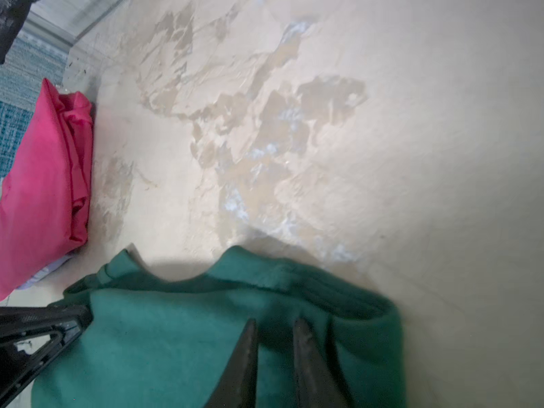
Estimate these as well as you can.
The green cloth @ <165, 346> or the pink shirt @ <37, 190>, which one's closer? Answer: The green cloth.
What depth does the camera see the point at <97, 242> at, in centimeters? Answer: 25.1 cm.
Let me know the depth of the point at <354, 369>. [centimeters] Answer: 8.3 cm.
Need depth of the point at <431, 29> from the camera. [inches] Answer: 3.6 in.
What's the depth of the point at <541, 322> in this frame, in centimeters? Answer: 6.4 cm.
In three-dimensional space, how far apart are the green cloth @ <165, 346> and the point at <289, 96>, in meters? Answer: 0.157 m.
